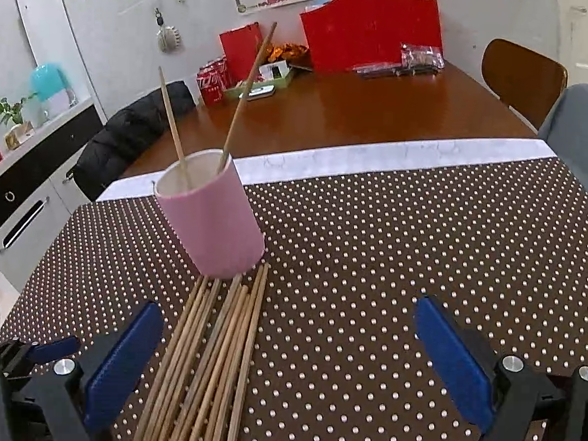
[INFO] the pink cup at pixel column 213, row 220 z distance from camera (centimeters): 27.1
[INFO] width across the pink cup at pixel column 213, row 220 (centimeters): 7.6
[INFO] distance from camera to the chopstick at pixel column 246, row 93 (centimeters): 26.2
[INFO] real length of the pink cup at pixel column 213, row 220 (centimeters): 12.8
